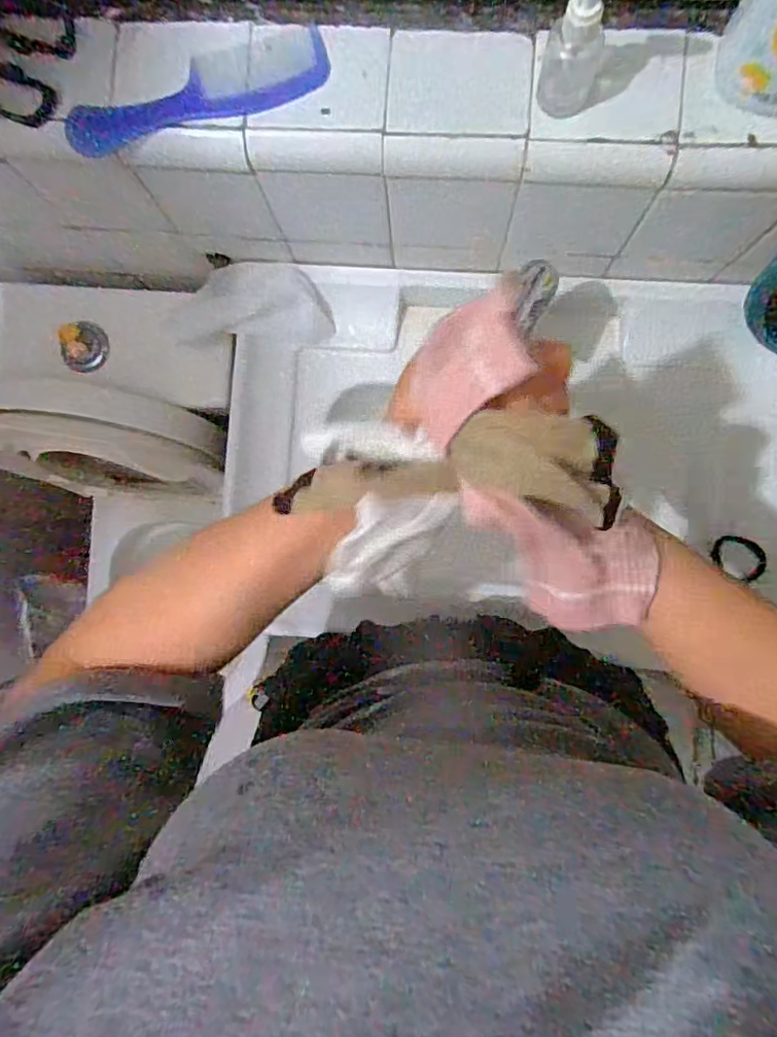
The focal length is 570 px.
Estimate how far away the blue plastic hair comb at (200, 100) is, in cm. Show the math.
Endpoints: (65, 135), (327, 55)
Actual span ~ 21.1 cm
Span in pixels = sqrt((327 - 65)**2 + (135 - 55)**2) = 274 px
Depth = focal length * actual span / span in pixels = 570 * 21.1 / 274 = 43.9 cm
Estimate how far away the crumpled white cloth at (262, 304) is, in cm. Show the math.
Endpoints: (170, 320), (334, 319)
Actual span ~ 17.8 cm
Span in pixels = sqrt((334 - 170)**2 + (320 - 319)**2) = 164 px
Depth = focal length * actual span / span in pixels = 570 * 17.8 / 164 = 61.9 cm
